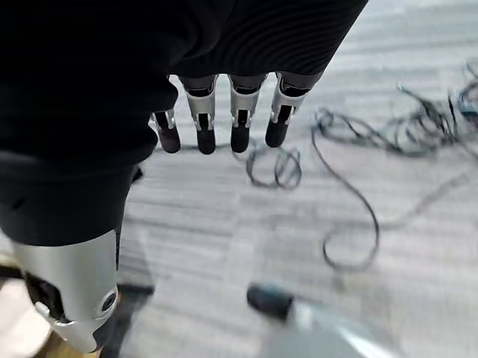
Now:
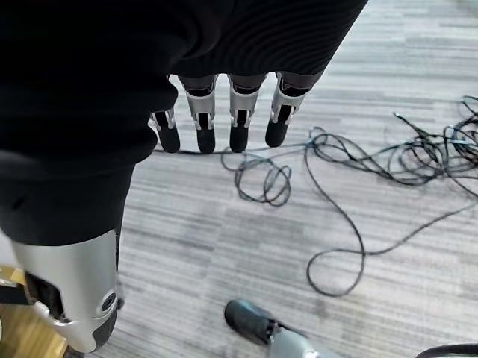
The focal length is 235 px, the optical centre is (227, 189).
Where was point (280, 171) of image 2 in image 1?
[289, 156]
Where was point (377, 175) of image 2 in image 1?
[385, 150]
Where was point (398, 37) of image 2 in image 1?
[398, 9]
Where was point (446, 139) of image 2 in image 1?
[452, 107]
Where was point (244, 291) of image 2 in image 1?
[264, 271]
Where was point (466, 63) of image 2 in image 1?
[469, 29]
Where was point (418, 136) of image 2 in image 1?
[423, 106]
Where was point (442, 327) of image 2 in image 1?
[460, 291]
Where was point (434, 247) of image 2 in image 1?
[447, 215]
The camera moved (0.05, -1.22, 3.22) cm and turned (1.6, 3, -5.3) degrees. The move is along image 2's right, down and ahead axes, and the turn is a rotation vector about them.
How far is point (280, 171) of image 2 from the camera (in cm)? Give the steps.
In image 1: (289, 156)
Lens distortion: small
With the camera's turn undone = (289, 156) rotated by (-1.6, -3, 5.3) degrees = (278, 168)
Parallax in y = 168 − 171 = -3 px, too small to triangulate
Depth by eye ≈ 72.0 cm
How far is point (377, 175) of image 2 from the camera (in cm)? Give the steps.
In image 1: (385, 150)
Lens distortion: small
With the camera's turn undone = (385, 150) rotated by (-1.6, -3, 5.3) degrees = (370, 172)
Parallax in x = 370 − 377 = -7 px, too small to triangulate
Depth by eye ≈ 65.8 cm
